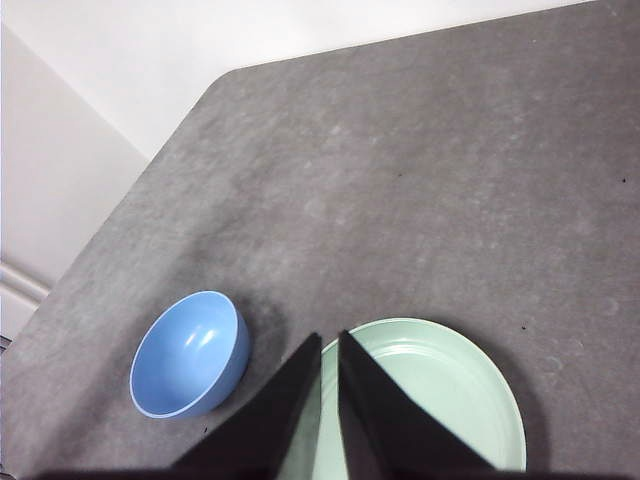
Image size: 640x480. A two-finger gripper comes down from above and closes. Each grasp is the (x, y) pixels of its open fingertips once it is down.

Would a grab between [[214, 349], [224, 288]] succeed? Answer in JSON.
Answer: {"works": true}

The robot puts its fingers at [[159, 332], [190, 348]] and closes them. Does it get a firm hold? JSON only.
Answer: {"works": true}

